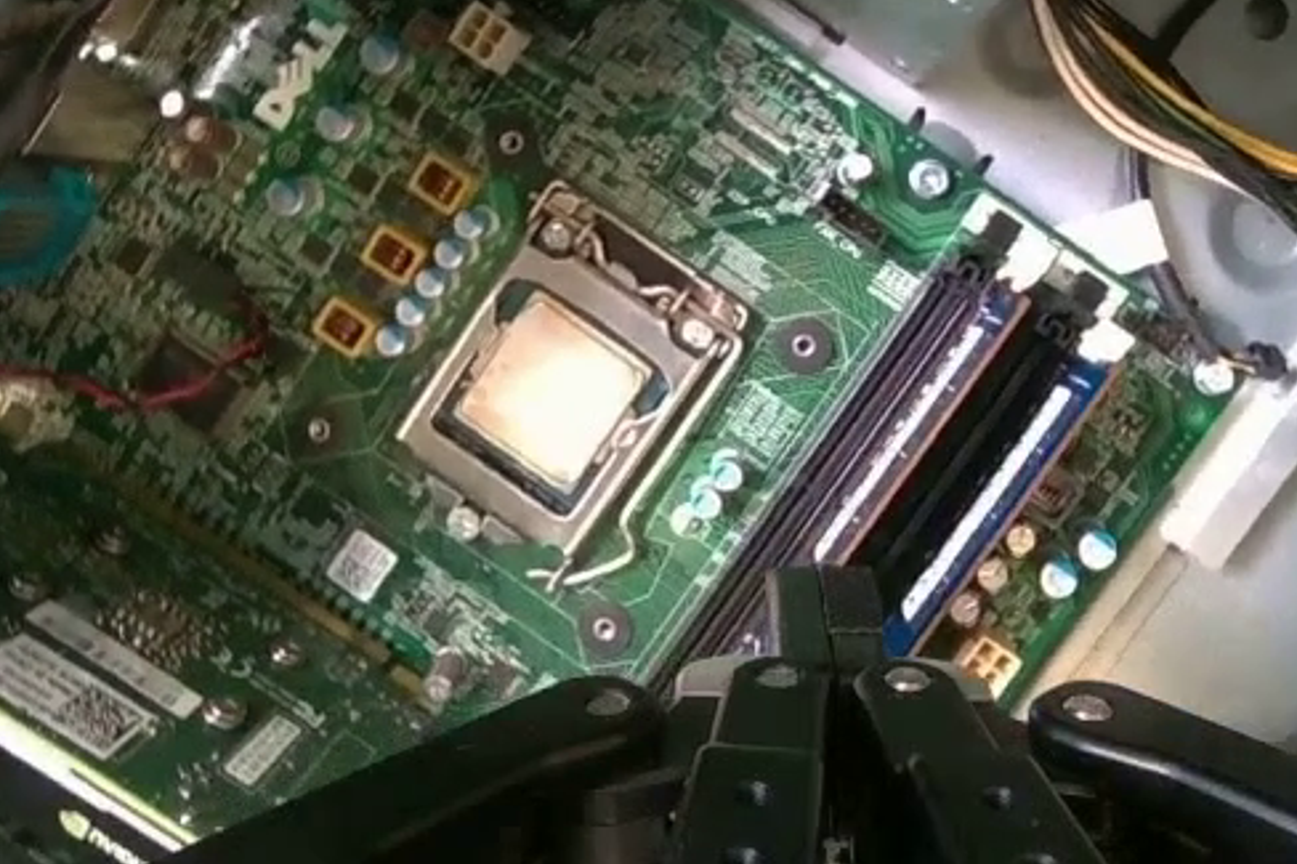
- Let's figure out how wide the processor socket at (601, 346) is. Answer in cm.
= 5.0
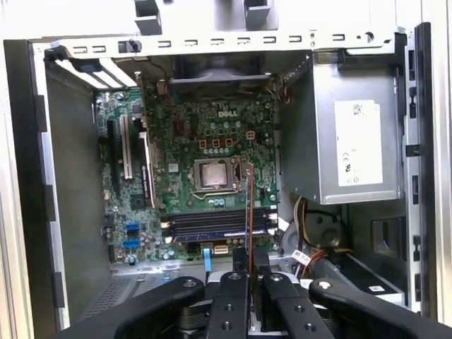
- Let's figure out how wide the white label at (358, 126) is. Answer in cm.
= 4.3
